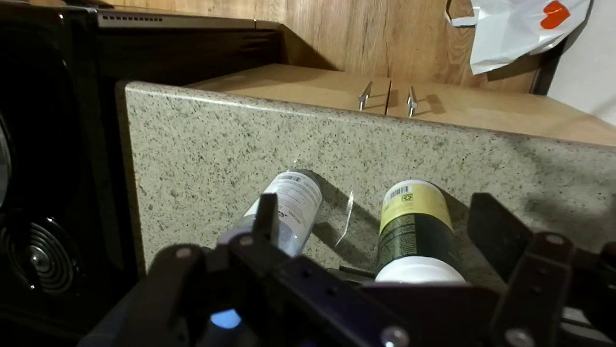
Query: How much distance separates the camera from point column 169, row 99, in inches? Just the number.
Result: 20.3
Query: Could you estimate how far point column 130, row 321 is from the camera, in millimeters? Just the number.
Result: 82
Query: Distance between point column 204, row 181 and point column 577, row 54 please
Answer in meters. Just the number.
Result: 1.016
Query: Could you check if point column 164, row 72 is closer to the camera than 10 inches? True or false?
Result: False
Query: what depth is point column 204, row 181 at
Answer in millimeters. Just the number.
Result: 553
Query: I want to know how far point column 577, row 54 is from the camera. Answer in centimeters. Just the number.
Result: 94.2
